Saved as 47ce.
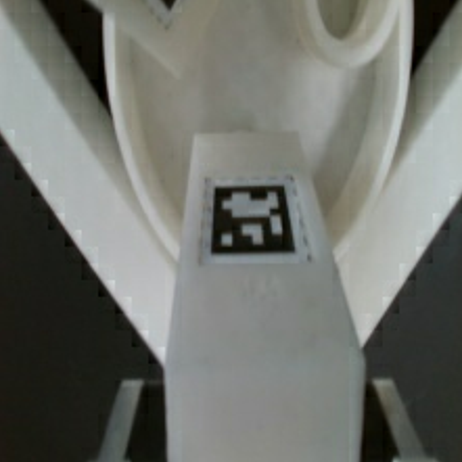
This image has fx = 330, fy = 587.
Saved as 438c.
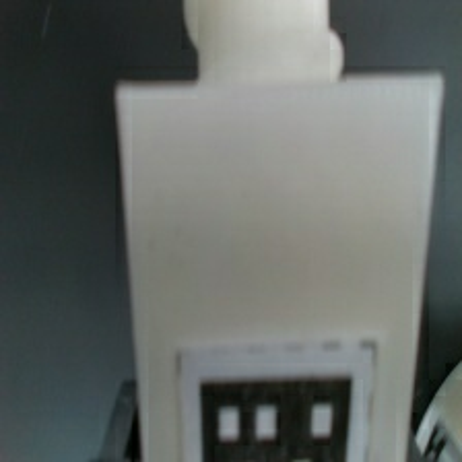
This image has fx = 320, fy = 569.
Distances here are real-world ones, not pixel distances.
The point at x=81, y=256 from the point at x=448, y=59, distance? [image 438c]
15.9 centimetres
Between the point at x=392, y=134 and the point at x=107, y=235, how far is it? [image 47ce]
Around 10.3 centimetres, point to point.
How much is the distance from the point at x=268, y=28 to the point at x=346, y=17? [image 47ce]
My estimate is 2.9 centimetres.
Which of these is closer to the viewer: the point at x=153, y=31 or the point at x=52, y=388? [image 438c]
The point at x=153, y=31 is nearer the lens.
